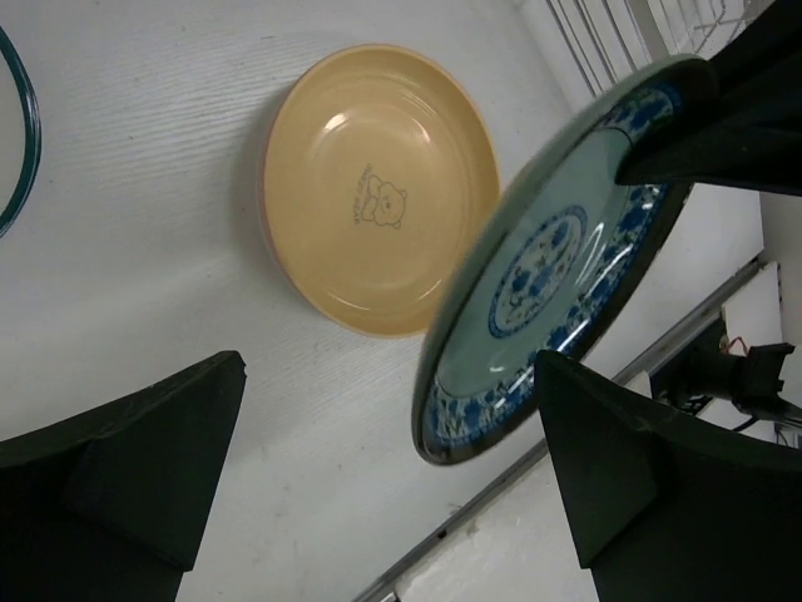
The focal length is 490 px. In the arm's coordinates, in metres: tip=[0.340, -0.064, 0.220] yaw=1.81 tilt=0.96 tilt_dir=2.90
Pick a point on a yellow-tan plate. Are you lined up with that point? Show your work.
Yellow-tan plate: at (382, 193)
Where the gripper would land if it went straight down: (224, 313)
Error right in the picture ~ 0.110 m
Error up in the picture ~ 0.083 m
Picture right, in the arm's axes = (cos(yaw), sin(yaw)) = (cos(1.81), sin(1.81)) = (-0.237, 0.972)
Picture up, in the arm's axes = (-sin(yaw), cos(yaw)) = (-0.972, -0.237)
Move = error right * picture right + error up * picture up = 0.110 * (-0.237, 0.972) + 0.083 * (-0.972, -0.237) = (-0.107, 0.087) m
Goal = tip + move = (0.340, -0.064) + (-0.107, 0.087) = (0.233, 0.023) m
Length of the move = sqrt((-0.107)**2 + 0.087**2) = 0.138 m
Lined up (within 0.02 m)? 0.138 >= 0.02, so no
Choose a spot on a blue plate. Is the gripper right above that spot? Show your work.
Blue plate: at (572, 241)
Where the gripper would land if it went straight down: (224, 313)
Error right in the picture ~ 0.074 m
Error up in the picture ~ 0.038 m
Picture right, in the arm's axes = (cos(yaw), sin(yaw)) = (cos(1.81), sin(1.81)) = (-0.237, 0.972)
Picture up, in the arm's axes = (-sin(yaw), cos(yaw)) = (-0.972, -0.237)
Move = error right * picture right + error up * picture up = 0.074 * (-0.237, 0.972) + 0.038 * (-0.972, -0.237) = (-0.054, 0.063) m
Goal = tip + move = (0.340, -0.064) + (-0.054, 0.063) = (0.286, -0.001) m
Length of the move = sqrt((-0.054)**2 + 0.063**2) = 0.083 m
Lined up (within 0.02 m)? 0.083 >= 0.02, so no
